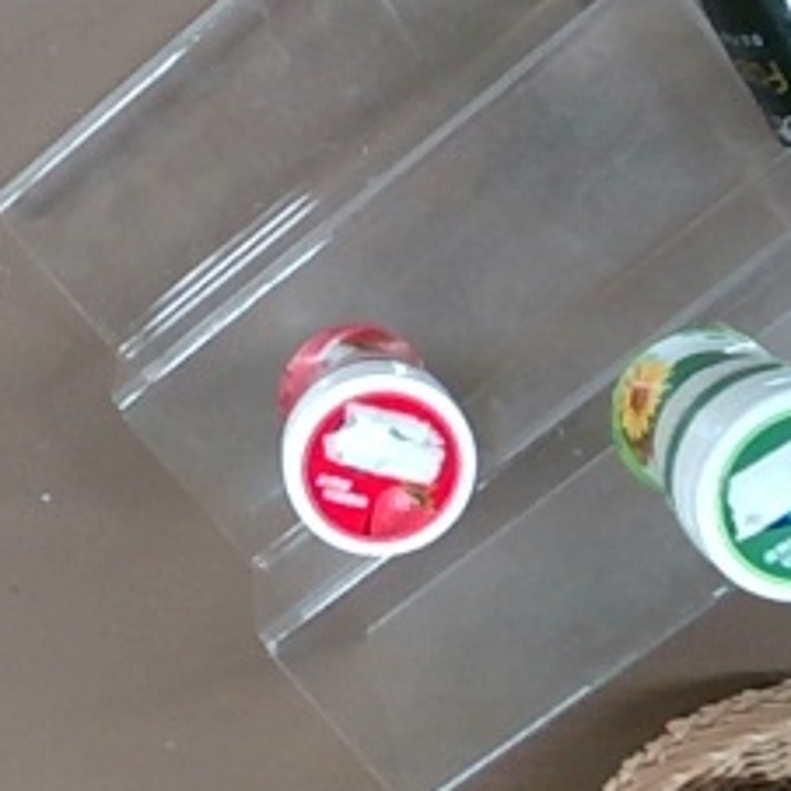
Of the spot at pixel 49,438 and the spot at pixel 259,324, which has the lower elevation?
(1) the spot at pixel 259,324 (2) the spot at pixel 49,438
(2) the spot at pixel 49,438
